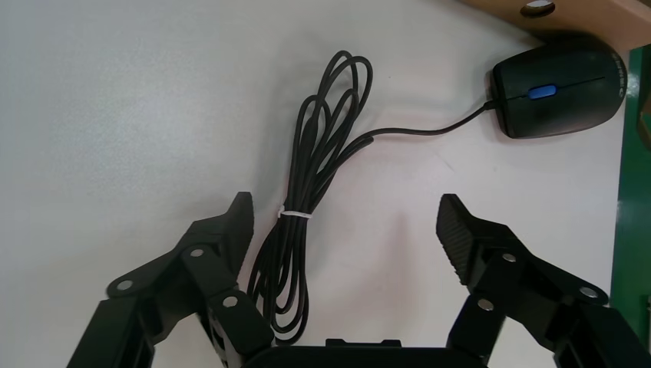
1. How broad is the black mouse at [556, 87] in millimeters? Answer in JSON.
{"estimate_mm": 56}
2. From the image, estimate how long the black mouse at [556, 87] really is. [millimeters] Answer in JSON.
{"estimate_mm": 81}
